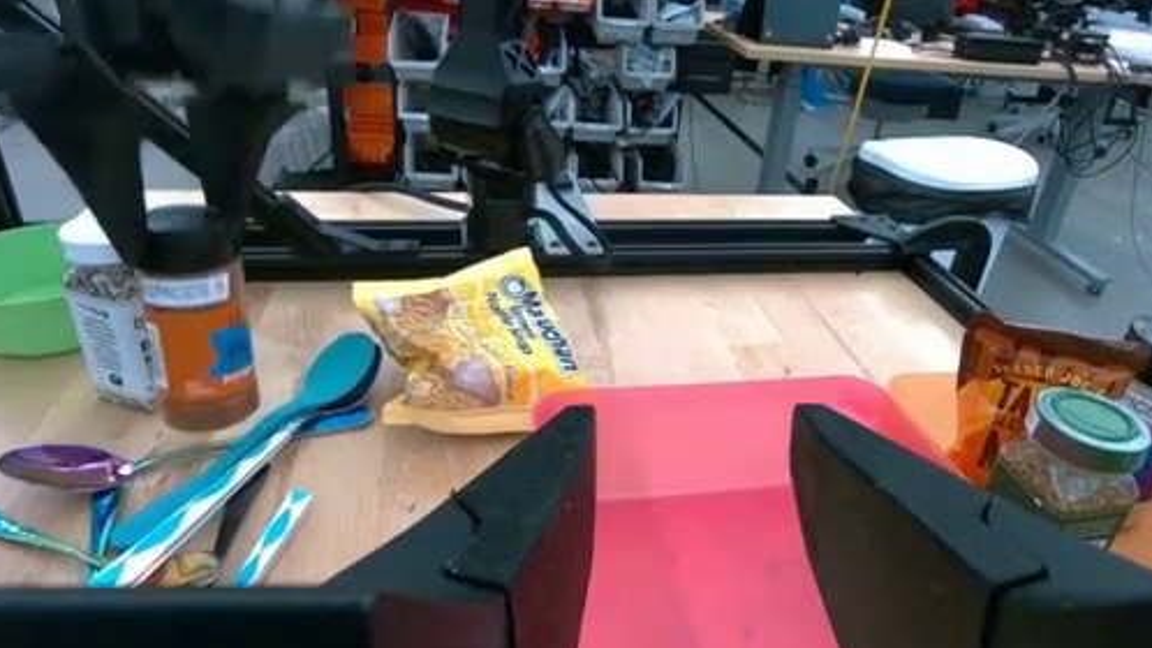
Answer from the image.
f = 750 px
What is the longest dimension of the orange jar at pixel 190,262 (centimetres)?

10.5

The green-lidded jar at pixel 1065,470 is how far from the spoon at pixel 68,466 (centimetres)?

46.1

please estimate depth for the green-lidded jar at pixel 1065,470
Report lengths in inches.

12.3

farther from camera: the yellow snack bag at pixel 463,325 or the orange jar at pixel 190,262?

yellow snack bag

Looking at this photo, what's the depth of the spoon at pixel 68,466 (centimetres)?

36.6

